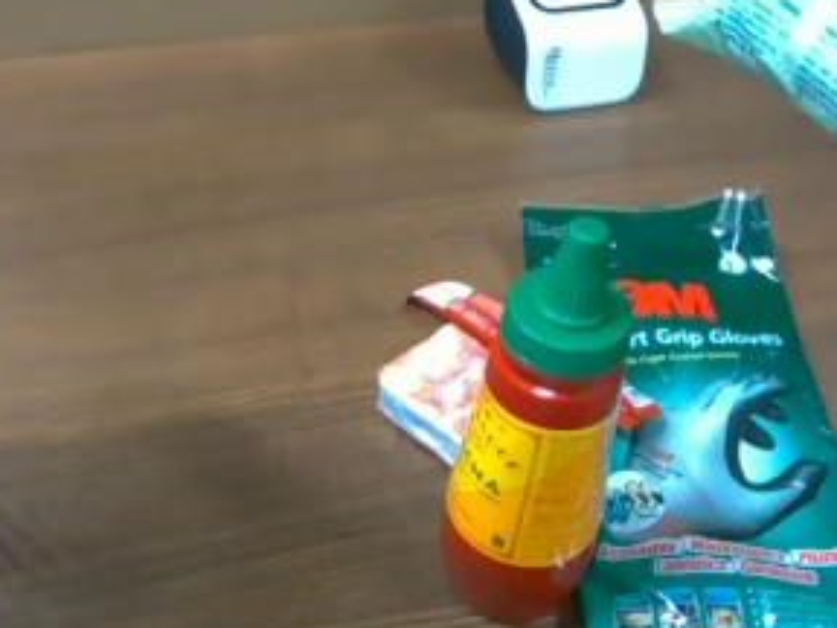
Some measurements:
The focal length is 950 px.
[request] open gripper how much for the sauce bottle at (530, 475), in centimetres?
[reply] 4.3 centimetres.
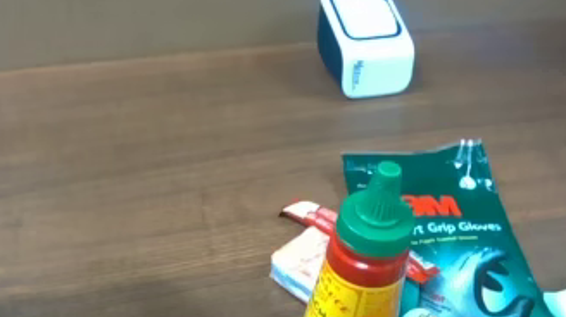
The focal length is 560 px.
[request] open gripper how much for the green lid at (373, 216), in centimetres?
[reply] 3.6 centimetres.
